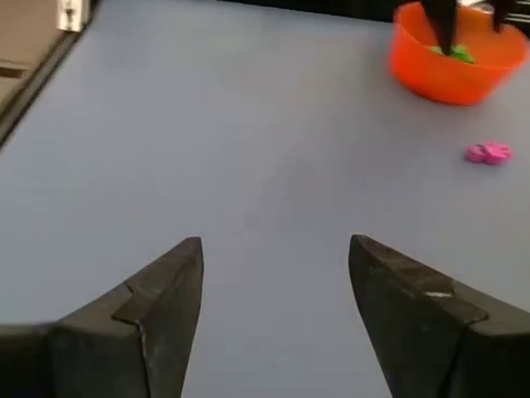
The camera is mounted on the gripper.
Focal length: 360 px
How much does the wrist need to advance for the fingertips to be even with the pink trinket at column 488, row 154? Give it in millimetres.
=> About 173 millimetres along the axis.
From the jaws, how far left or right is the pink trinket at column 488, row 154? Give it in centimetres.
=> It's 17.8 centimetres to the right.
